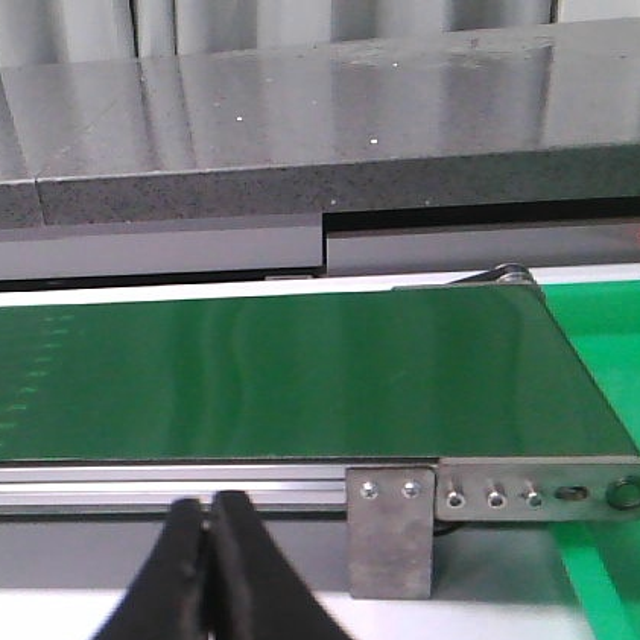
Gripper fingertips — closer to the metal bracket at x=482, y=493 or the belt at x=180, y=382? metal bracket
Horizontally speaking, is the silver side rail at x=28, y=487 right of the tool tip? nope
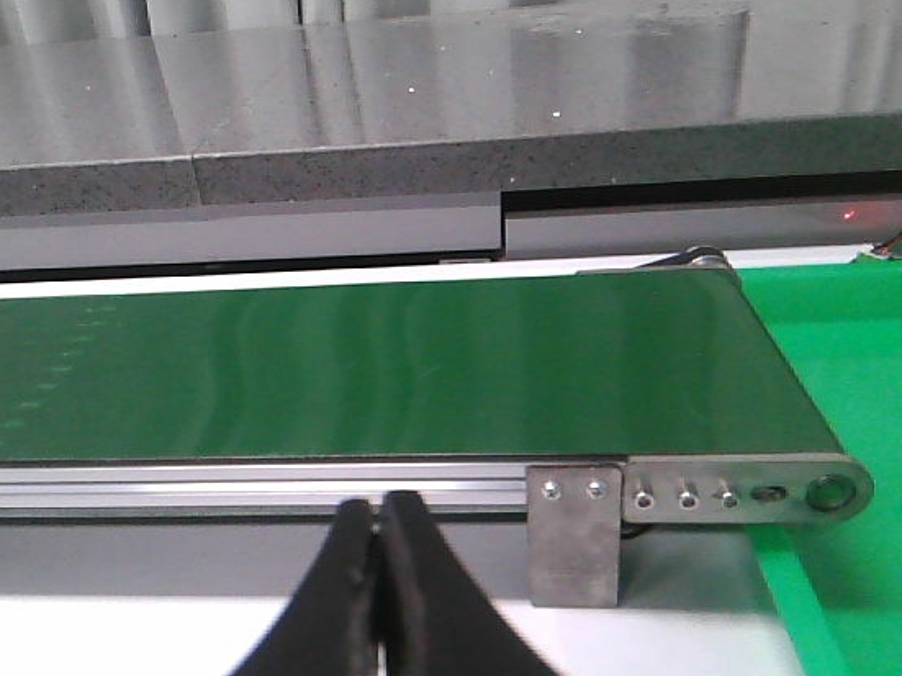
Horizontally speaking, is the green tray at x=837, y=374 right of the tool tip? yep
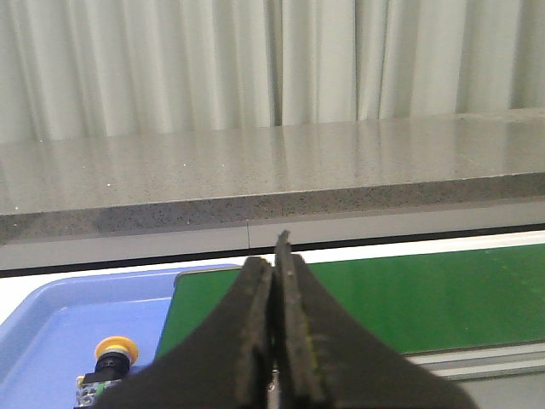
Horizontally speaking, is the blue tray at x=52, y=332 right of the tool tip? nope
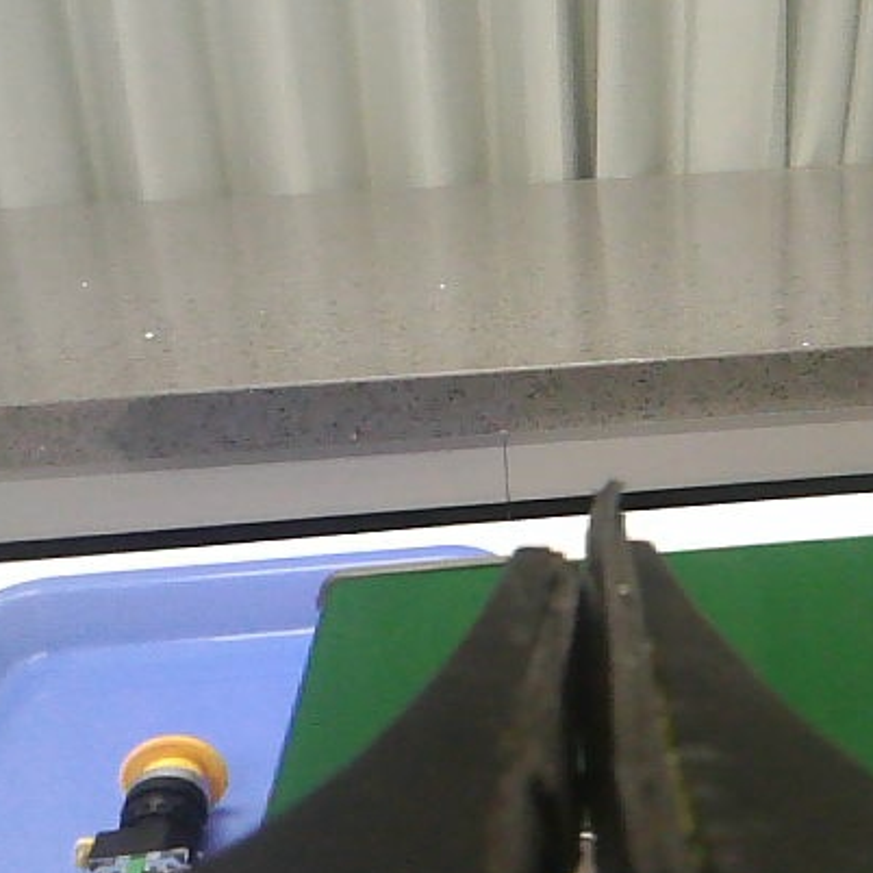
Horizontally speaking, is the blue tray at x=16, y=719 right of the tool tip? nope
